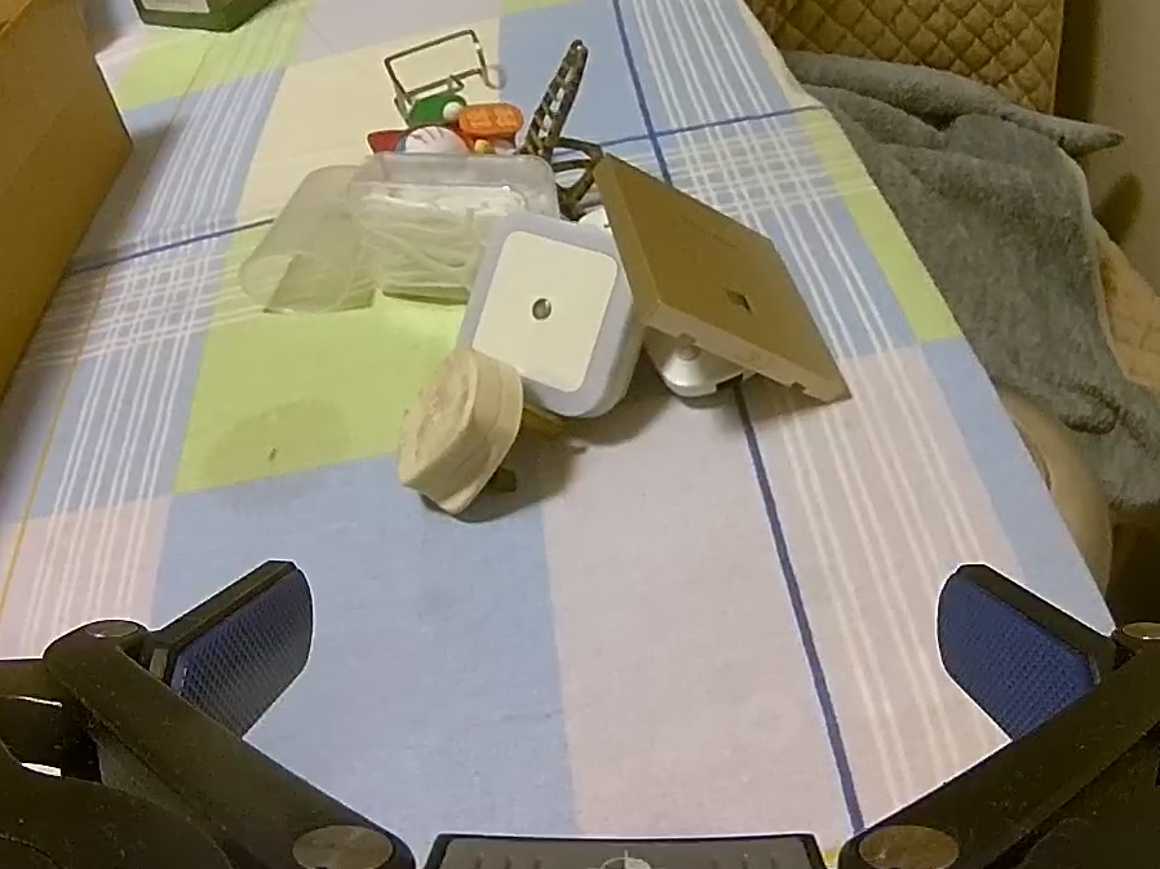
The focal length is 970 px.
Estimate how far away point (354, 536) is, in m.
0.326
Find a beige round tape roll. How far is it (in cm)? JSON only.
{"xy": [460, 430], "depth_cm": 30.2}
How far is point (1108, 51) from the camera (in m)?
0.915
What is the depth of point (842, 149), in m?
0.456
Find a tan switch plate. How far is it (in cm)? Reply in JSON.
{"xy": [714, 275], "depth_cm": 33.7}
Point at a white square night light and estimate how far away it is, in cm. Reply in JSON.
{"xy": [547, 316], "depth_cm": 33.7}
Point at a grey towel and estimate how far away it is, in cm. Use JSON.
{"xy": [990, 224], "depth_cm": 77.0}
